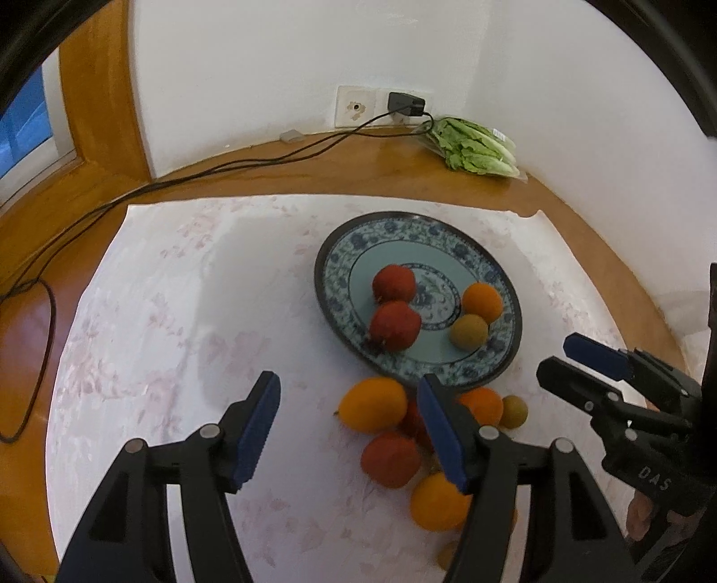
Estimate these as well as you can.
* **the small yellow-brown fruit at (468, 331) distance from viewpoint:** 17.5 cm
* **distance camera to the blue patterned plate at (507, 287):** 21.6 cm
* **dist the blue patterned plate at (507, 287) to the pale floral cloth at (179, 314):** 27.2 cm
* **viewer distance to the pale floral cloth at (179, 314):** 17.8 cm
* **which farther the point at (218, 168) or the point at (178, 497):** the point at (218, 168)
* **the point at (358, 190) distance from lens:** 31.6 cm
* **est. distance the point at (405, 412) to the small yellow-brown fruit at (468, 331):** 7.5 cm
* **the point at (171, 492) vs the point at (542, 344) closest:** the point at (171, 492)
